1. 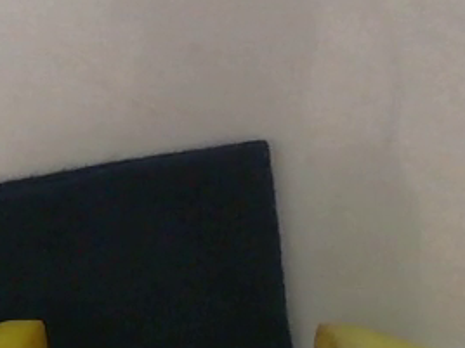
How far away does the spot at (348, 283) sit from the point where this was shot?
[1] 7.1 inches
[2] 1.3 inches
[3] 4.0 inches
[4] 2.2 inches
3
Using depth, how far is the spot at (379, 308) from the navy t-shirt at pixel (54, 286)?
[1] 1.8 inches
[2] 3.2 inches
1
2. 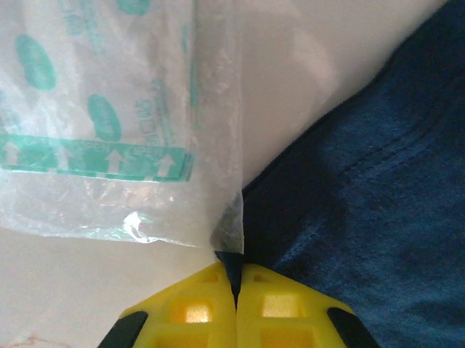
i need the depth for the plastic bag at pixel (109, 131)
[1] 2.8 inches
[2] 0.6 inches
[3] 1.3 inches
1
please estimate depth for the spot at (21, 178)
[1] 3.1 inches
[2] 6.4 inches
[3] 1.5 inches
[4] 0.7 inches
1
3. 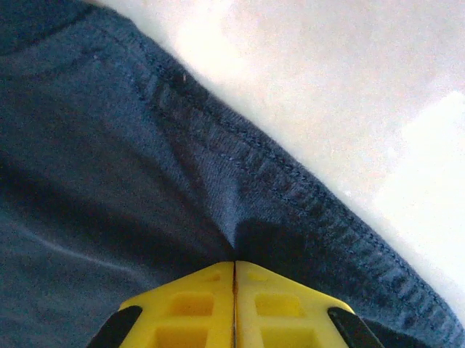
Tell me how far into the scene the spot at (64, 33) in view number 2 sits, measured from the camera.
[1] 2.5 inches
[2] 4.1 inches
1
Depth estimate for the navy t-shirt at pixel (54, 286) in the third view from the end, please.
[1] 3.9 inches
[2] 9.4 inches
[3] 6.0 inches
1
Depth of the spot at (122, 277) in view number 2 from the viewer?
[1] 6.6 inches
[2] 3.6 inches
2
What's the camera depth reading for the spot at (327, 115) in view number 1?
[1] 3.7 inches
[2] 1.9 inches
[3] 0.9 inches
1
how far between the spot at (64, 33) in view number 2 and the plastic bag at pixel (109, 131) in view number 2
0.9 inches.
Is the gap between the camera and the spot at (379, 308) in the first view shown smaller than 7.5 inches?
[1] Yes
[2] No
1
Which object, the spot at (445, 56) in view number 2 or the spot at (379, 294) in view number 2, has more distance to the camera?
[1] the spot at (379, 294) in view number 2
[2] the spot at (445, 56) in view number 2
1
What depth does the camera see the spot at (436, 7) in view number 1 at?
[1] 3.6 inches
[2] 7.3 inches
1
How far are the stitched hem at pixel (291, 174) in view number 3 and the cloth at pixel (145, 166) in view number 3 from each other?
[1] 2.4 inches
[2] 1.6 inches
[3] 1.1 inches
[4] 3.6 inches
2
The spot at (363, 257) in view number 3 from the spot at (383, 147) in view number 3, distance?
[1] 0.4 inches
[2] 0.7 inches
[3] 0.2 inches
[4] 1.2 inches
4
